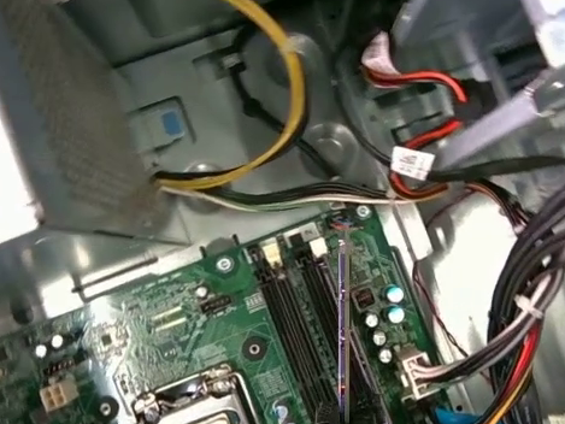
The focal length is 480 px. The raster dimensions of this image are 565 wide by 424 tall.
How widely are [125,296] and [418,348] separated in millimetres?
145

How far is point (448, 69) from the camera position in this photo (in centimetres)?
24.5

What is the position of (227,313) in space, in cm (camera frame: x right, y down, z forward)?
(-2.7, 5.0, 23.2)

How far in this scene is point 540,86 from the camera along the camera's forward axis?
0.103 meters

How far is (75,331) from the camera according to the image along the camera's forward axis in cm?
23.1

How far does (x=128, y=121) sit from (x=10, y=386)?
0.137 m

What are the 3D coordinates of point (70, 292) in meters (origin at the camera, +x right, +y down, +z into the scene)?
(-0.103, 0.039, 0.238)

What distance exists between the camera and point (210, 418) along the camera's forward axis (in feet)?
0.727

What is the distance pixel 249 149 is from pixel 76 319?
4.66 inches

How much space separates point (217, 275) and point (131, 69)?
0.380ft

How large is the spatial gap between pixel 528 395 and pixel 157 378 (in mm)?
165

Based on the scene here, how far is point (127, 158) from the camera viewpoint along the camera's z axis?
0.615 ft

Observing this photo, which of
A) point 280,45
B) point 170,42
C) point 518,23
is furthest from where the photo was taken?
point 170,42

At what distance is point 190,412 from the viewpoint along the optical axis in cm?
22.2

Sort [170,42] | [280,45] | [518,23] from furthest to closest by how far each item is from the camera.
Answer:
[170,42]
[518,23]
[280,45]

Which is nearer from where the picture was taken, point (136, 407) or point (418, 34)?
point (418, 34)

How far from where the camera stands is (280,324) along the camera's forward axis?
0.228 m

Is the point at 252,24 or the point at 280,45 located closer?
the point at 280,45

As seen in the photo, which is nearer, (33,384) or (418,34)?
(418,34)

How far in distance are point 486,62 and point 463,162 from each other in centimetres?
11.9

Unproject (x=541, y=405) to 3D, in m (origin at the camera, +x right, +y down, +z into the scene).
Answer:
(0.141, 0.105, 0.244)

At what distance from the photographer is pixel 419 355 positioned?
20.8 centimetres

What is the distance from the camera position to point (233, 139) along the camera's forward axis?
252mm
